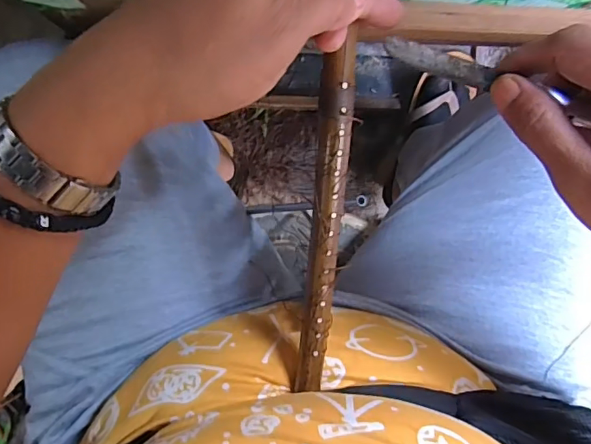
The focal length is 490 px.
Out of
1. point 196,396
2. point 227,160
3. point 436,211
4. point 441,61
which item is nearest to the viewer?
point 441,61

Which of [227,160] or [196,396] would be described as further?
[227,160]

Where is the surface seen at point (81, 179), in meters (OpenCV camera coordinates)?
(-0.080, -0.016, 0.183)

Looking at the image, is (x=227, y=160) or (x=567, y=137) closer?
(x=567, y=137)

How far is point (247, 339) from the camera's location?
33.8 centimetres

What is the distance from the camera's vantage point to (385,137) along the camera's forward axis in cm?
85.9

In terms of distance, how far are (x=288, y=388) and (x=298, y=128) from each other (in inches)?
24.29

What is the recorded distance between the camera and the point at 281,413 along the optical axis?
0.270m

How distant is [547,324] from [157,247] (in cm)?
30.3

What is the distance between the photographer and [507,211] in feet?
1.281

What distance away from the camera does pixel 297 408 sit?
0.273 metres

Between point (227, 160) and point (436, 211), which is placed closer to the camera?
point (436, 211)

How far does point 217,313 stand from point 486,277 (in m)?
0.212

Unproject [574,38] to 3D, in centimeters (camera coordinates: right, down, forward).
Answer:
(11.7, -7.7, 20.7)

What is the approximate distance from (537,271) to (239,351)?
23.5 centimetres

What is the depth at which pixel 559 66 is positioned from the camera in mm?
214

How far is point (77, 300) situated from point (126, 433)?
103 millimetres

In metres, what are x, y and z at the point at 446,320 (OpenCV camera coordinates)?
(0.117, 0.077, 0.383)

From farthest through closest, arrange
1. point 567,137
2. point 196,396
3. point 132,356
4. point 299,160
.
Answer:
point 299,160, point 132,356, point 196,396, point 567,137

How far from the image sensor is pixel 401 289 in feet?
1.323

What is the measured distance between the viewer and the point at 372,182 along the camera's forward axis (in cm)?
88.2

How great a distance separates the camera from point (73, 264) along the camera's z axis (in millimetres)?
360

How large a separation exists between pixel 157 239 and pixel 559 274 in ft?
1.021
